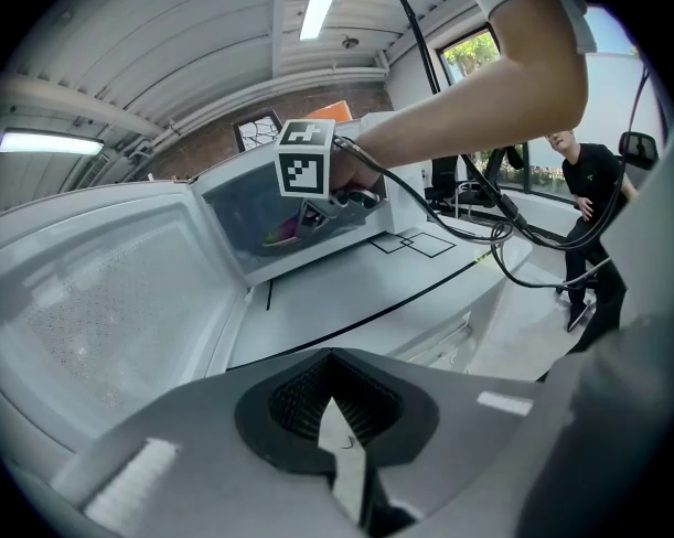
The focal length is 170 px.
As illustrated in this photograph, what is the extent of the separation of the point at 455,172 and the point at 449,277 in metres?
2.447

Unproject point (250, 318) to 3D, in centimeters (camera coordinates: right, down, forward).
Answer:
(-15.4, 8.9, 27.3)

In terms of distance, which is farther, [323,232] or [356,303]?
[323,232]

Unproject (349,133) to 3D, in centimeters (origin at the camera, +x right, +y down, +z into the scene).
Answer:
(2.4, -25.1, 26.0)

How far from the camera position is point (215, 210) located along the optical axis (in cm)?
26.8

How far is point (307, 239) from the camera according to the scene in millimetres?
347

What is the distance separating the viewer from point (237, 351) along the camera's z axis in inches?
8.29

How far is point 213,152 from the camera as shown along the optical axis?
173.7cm

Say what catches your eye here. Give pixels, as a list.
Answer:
- person (590, 200)

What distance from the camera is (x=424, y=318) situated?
178mm

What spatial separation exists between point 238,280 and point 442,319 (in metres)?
0.341

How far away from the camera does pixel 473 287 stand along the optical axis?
18.3 cm

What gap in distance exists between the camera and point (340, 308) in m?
0.235

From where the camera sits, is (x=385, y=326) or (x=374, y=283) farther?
(x=374, y=283)

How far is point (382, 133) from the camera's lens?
161 millimetres

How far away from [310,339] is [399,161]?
0.249 metres

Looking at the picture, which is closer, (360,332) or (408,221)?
(360,332)

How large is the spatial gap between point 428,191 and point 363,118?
241.0cm
